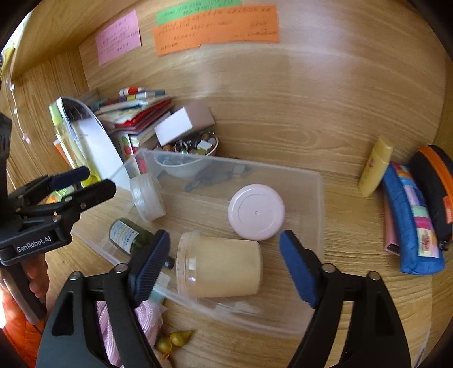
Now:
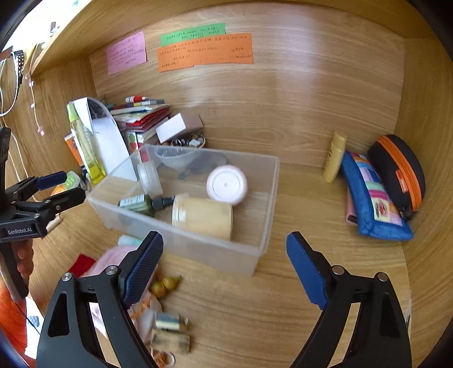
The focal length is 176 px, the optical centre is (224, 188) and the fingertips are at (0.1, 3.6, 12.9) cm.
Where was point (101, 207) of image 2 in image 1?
[89, 238]
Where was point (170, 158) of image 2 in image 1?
[174, 167]
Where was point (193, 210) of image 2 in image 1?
[208, 261]
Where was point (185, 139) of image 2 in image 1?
[193, 140]
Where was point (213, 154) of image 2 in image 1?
[231, 163]
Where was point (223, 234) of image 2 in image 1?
[247, 291]
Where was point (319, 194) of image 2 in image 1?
[355, 213]
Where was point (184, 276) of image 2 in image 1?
[197, 330]
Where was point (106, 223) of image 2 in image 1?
[98, 251]
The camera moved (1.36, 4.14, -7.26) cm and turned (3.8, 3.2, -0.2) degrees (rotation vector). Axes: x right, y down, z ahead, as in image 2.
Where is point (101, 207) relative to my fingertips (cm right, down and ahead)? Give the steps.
Same point in image 1: (89, 238)
Lens distortion: too large to triangulate
Estimated depth ~ 20.4 cm
Right of the camera ~ -17.5 cm
Down from the camera ~ 2.7 cm
Offset = (right, down, depth) - fingertips = (-17.5, 2.7, 20.4) - (0.1, 3.6, 12.9) = (-17.6, -0.9, 7.5) cm
If I closed now, would that point be between the fingertips? no
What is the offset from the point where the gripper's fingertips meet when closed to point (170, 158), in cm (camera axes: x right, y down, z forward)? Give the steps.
Same point in image 1: (174, 167)
Lens distortion: small
Without the rotation = (174, 167) rotated by (-3.8, -3.2, 0.2) degrees = (164, 178)
Parallax in y = 178 - 158 = 20 px
Pixels from centre = 178 - 188 = -10 px
Depth = (focal length * move down - pixels from centre * move ahead) / parallax = (176 * 4.14 - (-10) * (-7.26)) / 20 = (728.64 - 72.6) / 20 = 656.04 / 20 = 32.8 cm
Right of the camera ~ -10.4 cm
Down from the camera ~ -5.9 cm
Offset = (right, down, depth) - fingertips = (-10.4, -5.9, 32.8) - (0.1, 3.6, 12.9) = (-10.5, -9.5, 19.9) cm
If I closed now, would that point be between the fingertips? no
